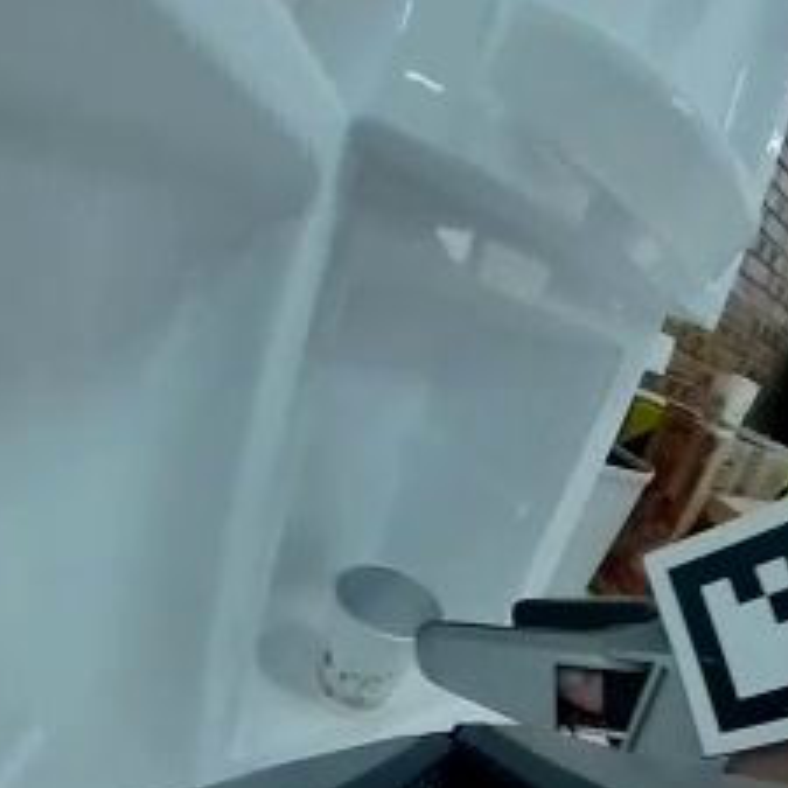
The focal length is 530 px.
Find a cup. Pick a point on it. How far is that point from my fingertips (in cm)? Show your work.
Where the fingertips would meet: at (464, 690), depth: about 11.0 cm
Cup: at (358, 625), depth: about 30.4 cm
Ahead = object depth - fingertip depth = 30.4 - 11.0 = 19.4 cm
Right of the fingertips: about -4.9 cm
Down from the fingertips: about 5.2 cm
Distance = sqrt(ahead^2 + right^2 + down^2) = sqrt(19.4^2 + (-4.9)^2 + 5.2^2) = 20.7 cm
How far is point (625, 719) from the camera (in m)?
0.175
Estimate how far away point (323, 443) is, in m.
0.429
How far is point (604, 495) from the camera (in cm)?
63.0
